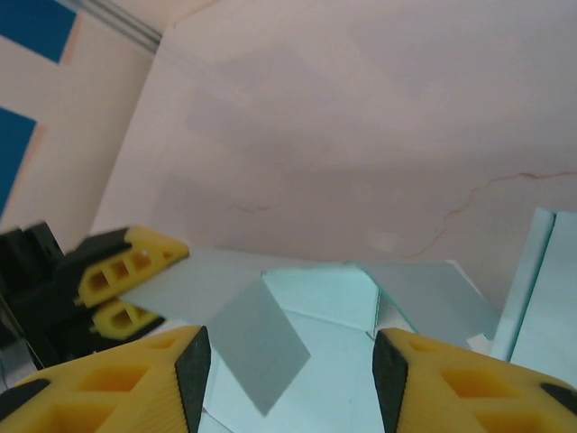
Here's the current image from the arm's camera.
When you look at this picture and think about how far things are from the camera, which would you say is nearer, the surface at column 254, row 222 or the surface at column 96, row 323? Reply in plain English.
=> It's the surface at column 96, row 323.
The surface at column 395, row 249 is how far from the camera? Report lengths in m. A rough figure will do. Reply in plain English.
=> It's 0.23 m away.
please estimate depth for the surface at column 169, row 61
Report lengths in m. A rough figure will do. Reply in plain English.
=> Close to 0.61 m.
